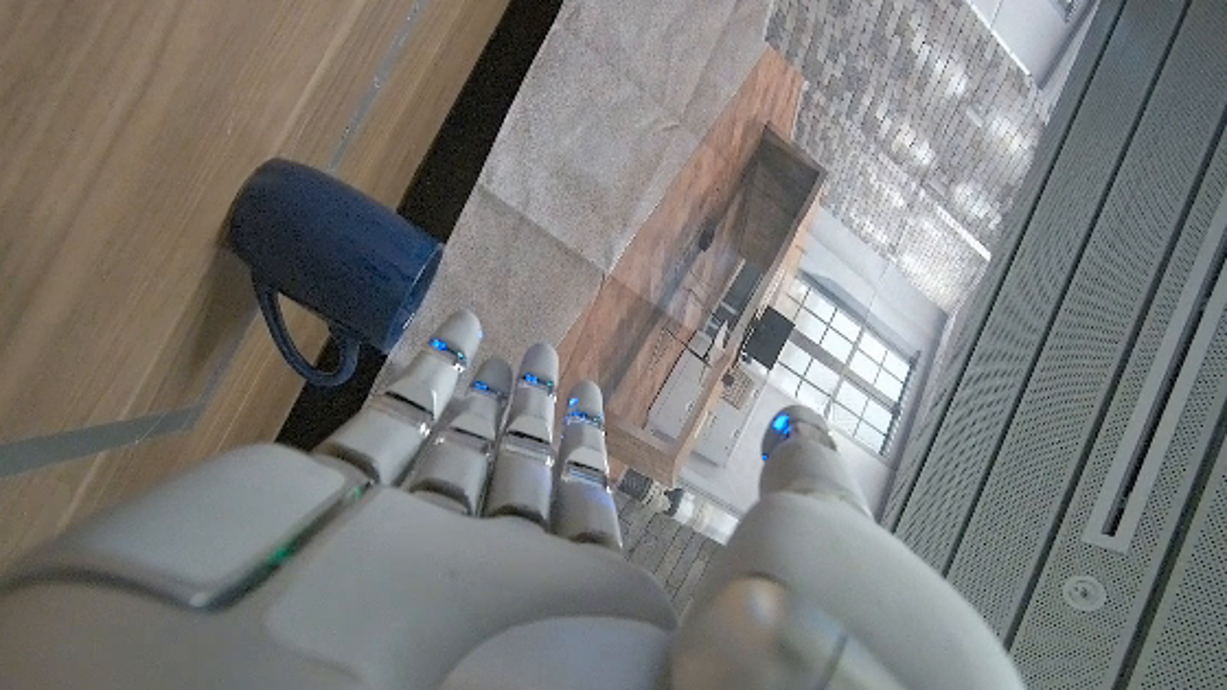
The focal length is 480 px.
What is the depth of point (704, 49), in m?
0.672
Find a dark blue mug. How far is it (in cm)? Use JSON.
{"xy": [334, 250], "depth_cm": 29.2}
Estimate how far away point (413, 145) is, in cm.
54.6
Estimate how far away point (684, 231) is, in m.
0.686
